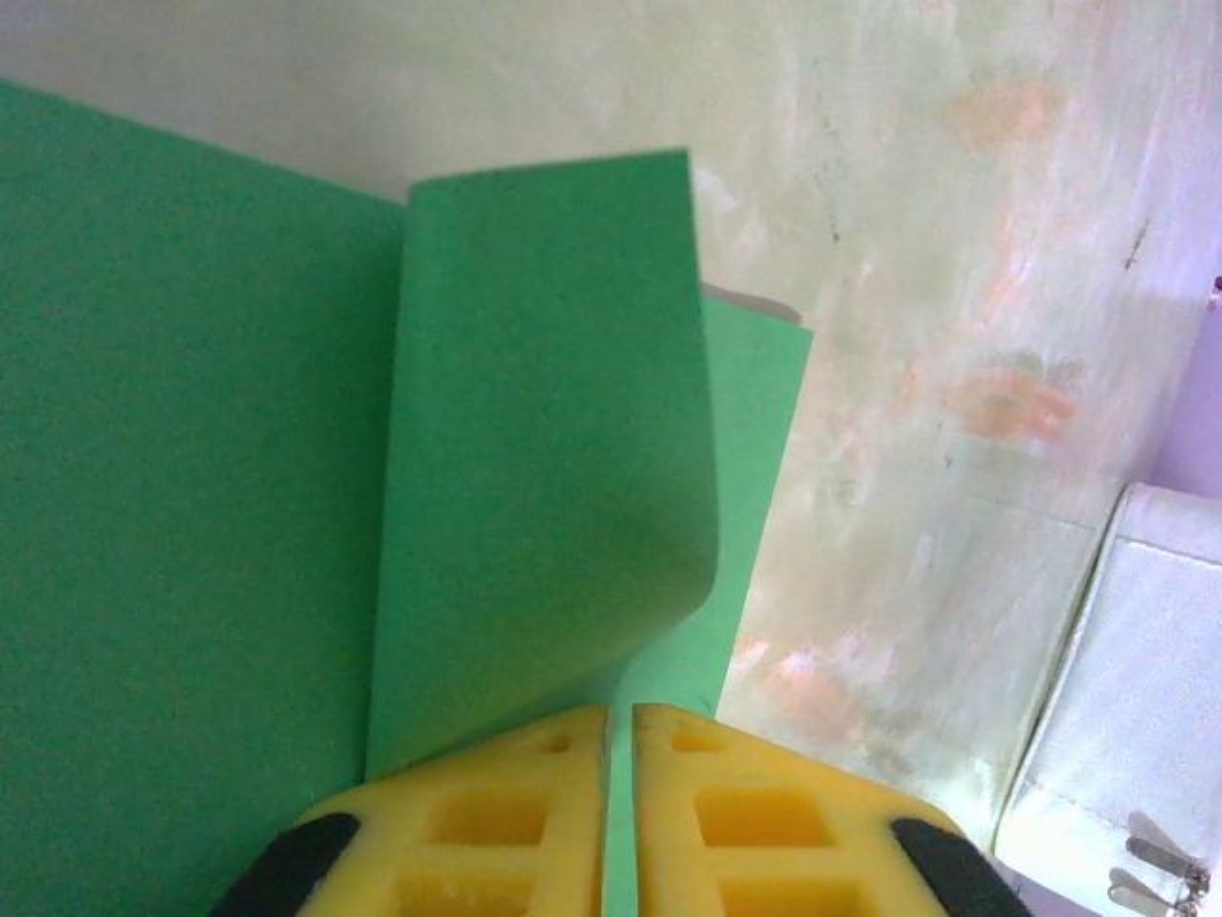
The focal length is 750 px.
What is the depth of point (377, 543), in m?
0.065
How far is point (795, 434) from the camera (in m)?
0.118
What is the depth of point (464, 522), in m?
0.064
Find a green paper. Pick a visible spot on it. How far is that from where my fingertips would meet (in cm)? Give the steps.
Where the fingertips would meet: at (619, 692), depth ≈ 9.5 cm
Green paper: at (548, 539), depth ≈ 6.9 cm
Ahead = object depth − fingertip depth = 6.9 − 9.5 = -2.6 cm
Right of the fingertips ≈ -0.7 cm
Down from the fingertips ≈ -2.2 cm
Straight-line distance = √(ahead² + right² + down²) = √((-2.6)² + (-0.7)² + (-2.2)²) = 3.5 cm
